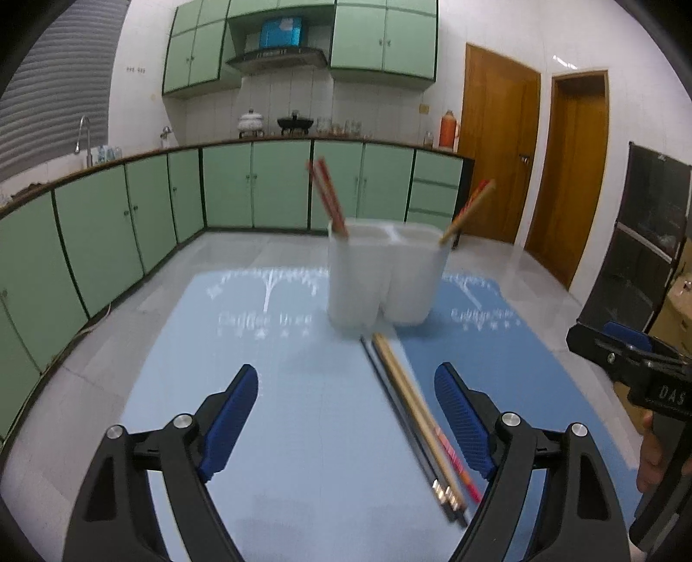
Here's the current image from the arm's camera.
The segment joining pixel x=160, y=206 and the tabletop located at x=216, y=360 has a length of 1.6 meters.
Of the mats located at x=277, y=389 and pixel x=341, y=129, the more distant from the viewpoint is pixel x=341, y=129.
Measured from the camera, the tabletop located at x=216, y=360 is 0.3 meters away.
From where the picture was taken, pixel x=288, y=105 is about 1.9 meters away.
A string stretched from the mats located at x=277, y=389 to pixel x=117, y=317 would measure 1.4 meters.
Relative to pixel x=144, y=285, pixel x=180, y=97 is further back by 0.4 meters.
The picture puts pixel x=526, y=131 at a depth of 1.8 meters.
